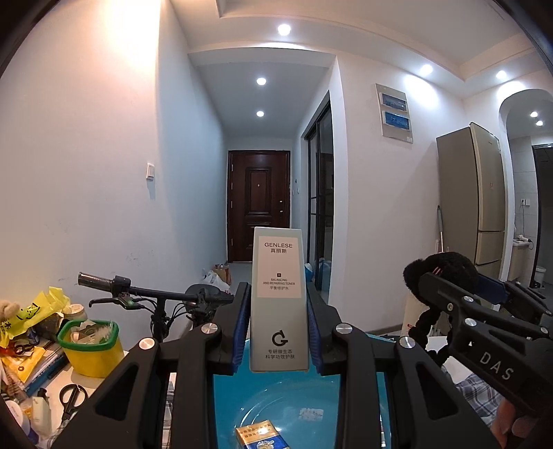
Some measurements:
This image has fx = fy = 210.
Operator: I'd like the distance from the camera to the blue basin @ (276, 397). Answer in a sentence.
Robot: The blue basin @ (276, 397) appears at a camera distance of 27.2 cm.
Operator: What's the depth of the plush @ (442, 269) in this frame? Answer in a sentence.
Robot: The distance from the camera to the plush @ (442, 269) is 11.2 cm.
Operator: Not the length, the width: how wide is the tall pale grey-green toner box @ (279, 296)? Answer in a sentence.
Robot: Side to side, the width of the tall pale grey-green toner box @ (279, 296) is about 2.7 cm.
